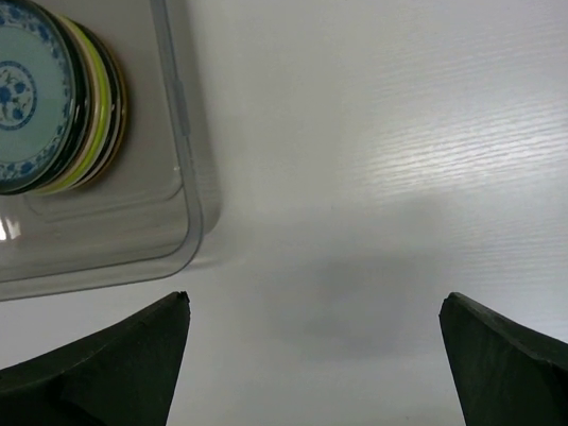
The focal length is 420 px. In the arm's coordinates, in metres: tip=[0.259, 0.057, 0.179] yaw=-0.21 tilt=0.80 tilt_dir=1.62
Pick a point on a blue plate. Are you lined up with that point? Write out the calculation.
Blue plate: pixel (24, 75)
Going straight down, the gripper lands at: (377, 245)
Error right in the image ≈ -0.272 m
Error up in the image ≈ 0.134 m
Image right, in the arm's axes = (cos(yaw), sin(yaw)) = (cos(-0.21), sin(-0.21)) = (0.978, -0.208)
Image up, in the arm's axes = (-sin(yaw), cos(yaw)) = (0.208, 0.978)
Move = error right × image right + error up × image up = -0.272 × (0.978, -0.208) + 0.134 × (0.208, 0.978) = (-0.238, 0.188) m
New position = tip + move = (0.259, 0.057) + (-0.238, 0.188) = (0.021, 0.245) m
Length of the move = √((-0.238)² + 0.188²) = 0.303 m
Lined up (within 0.02 m)? 0.303 ≥ 0.02, so no
